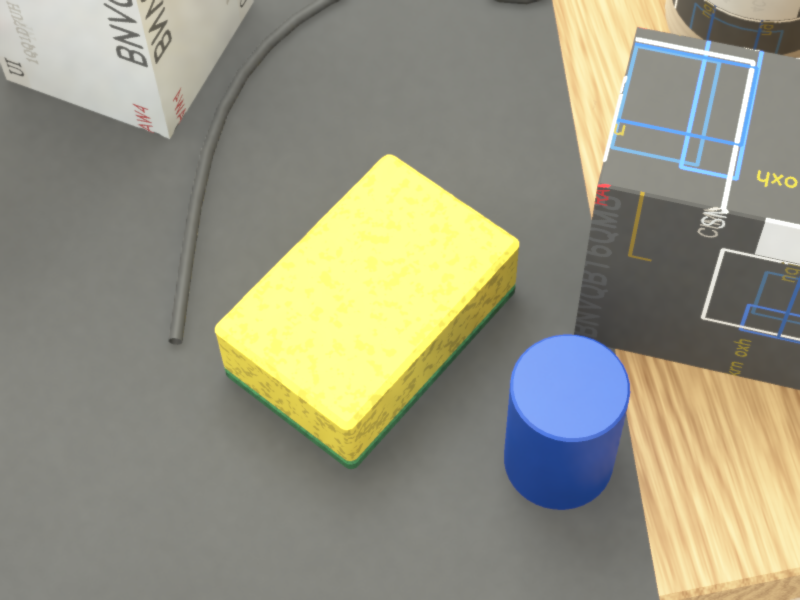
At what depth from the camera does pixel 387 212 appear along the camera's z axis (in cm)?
57.3

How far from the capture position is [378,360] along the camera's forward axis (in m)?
0.545

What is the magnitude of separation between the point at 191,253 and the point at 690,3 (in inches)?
8.28

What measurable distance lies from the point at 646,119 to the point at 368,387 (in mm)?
124

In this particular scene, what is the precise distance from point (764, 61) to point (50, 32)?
0.842 ft

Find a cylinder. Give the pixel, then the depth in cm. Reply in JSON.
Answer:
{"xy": [565, 421], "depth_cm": 50.9}

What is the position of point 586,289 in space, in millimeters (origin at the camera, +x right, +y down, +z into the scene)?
(63, -4, 554)

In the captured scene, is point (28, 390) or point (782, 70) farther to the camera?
point (28, 390)

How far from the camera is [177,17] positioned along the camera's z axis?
59.8 cm

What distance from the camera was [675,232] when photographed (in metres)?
0.510

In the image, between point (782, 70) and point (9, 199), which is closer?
point (782, 70)

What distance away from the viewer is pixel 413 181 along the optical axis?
0.579m

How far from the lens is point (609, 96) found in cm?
63.9

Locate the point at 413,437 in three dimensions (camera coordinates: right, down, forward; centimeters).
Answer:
(0.5, 4.7, 56.9)

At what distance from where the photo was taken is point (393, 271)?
0.562 meters

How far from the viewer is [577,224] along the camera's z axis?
2.003 feet

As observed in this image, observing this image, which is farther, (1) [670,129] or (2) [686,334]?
(2) [686,334]

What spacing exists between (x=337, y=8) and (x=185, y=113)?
0.077m
